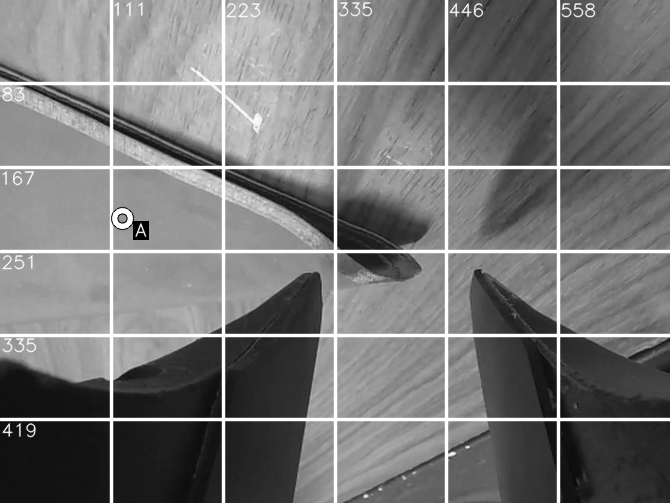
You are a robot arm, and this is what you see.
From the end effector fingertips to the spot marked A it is one hundred five millimetres.
